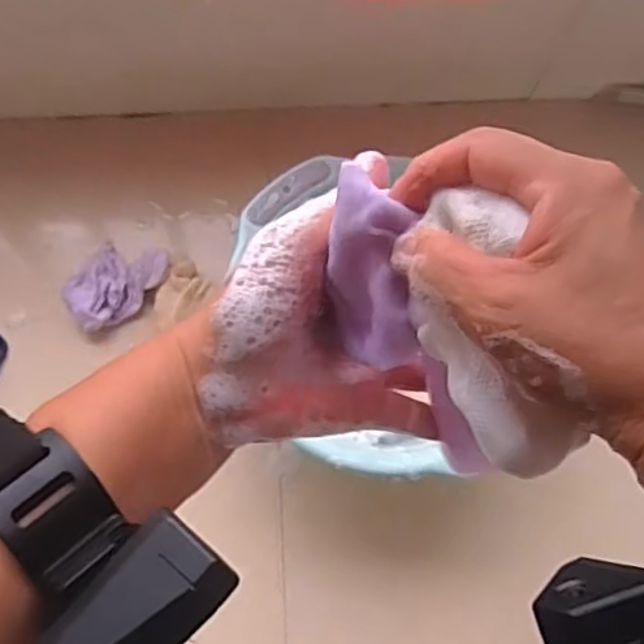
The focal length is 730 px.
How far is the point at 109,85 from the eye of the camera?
75.8cm

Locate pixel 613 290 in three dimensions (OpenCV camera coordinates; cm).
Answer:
(8.4, -0.9, 21.6)

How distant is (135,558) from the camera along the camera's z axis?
0.751ft

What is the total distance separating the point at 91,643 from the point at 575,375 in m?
0.166

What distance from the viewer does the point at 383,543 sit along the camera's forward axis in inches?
25.50

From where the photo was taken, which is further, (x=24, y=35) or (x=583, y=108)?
(x=583, y=108)

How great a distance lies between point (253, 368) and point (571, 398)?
0.390 ft

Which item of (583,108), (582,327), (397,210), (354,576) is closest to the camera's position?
(582,327)

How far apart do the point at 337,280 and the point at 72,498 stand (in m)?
0.128

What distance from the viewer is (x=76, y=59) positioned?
0.719 meters

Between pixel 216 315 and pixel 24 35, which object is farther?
pixel 24 35

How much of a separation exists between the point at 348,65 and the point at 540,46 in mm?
198

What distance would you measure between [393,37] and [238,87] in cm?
17.3

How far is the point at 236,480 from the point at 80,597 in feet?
1.450

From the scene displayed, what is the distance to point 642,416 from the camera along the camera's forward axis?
0.702 ft

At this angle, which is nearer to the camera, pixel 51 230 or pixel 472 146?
pixel 472 146

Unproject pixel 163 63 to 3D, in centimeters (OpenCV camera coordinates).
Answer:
(-16.6, -26.9, 75.4)

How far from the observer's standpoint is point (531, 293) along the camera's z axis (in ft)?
0.731

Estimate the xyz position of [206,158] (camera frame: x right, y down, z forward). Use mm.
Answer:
(-147, -205, 911)

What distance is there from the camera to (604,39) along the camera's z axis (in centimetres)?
70.0

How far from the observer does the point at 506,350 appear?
8.91 inches

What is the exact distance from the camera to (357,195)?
0.893 feet

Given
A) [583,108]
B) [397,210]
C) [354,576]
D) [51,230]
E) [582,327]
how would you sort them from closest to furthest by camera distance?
[582,327] → [397,210] → [354,576] → [583,108] → [51,230]
